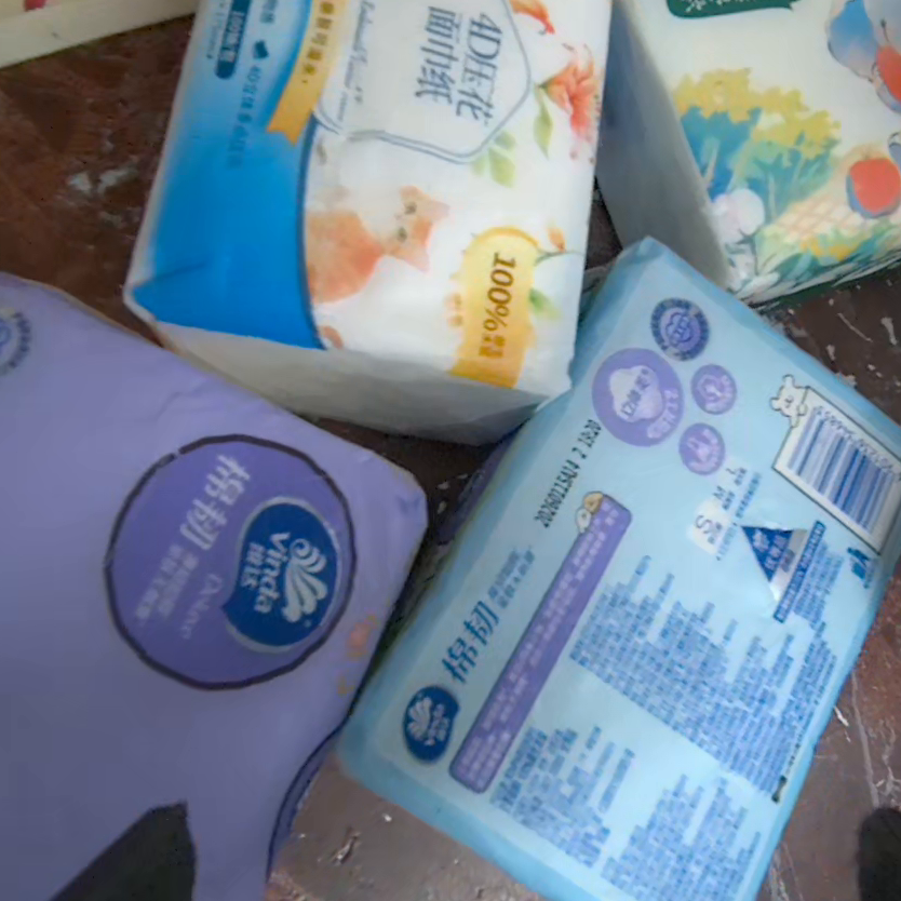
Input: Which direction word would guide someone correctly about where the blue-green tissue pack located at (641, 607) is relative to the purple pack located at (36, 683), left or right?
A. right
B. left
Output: A
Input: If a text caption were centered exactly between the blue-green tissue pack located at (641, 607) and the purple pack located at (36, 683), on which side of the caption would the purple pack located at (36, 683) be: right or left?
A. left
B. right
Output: A
